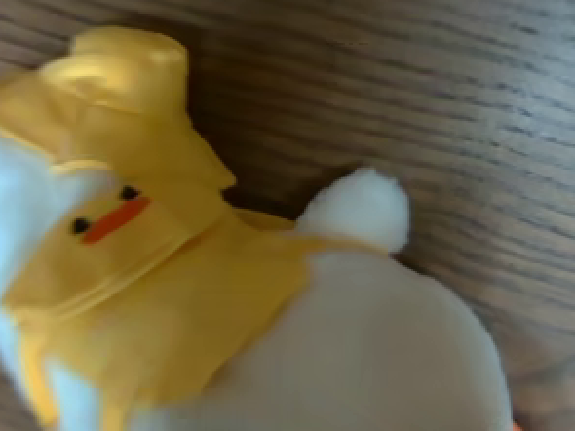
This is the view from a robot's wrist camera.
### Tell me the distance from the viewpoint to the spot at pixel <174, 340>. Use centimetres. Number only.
10.1

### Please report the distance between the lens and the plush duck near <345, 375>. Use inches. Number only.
3.8

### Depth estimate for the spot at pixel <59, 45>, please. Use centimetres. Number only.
15.6

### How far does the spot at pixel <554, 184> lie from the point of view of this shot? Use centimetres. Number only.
14.1

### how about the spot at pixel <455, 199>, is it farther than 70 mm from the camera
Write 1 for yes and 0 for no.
1

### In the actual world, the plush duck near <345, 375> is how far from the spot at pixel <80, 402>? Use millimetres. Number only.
45

